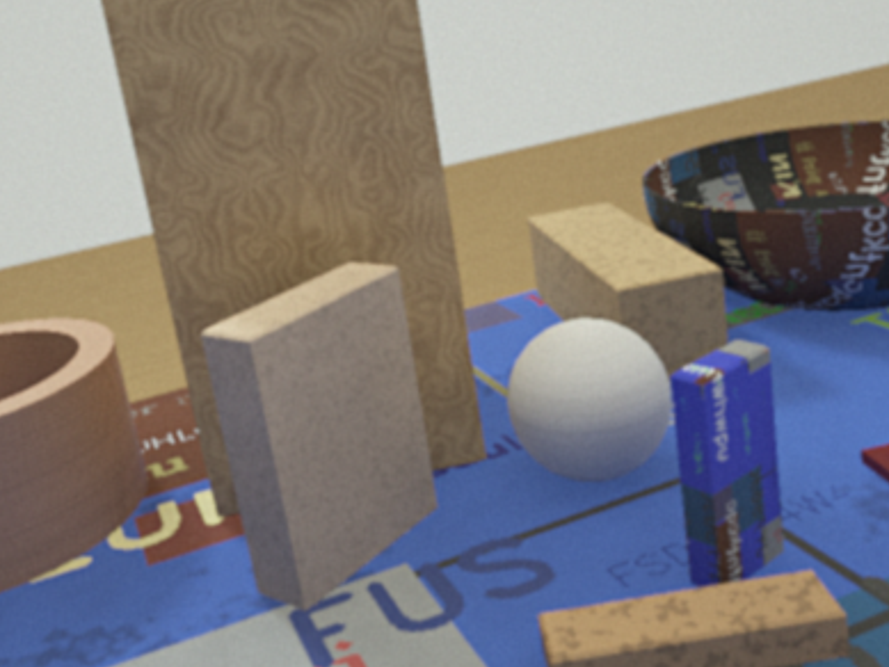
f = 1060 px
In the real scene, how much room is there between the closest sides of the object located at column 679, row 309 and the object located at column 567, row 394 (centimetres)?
3.3
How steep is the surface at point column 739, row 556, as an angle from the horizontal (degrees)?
90
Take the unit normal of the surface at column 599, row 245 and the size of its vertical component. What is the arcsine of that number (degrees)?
90
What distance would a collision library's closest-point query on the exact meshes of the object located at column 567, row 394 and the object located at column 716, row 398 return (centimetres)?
3.1
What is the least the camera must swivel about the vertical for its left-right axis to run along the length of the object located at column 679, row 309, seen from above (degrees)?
79
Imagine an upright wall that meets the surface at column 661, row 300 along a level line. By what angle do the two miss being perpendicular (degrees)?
90
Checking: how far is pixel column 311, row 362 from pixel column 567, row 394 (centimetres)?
6.8
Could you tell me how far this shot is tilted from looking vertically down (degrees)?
70
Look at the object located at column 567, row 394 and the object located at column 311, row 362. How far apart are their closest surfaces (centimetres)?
2.4
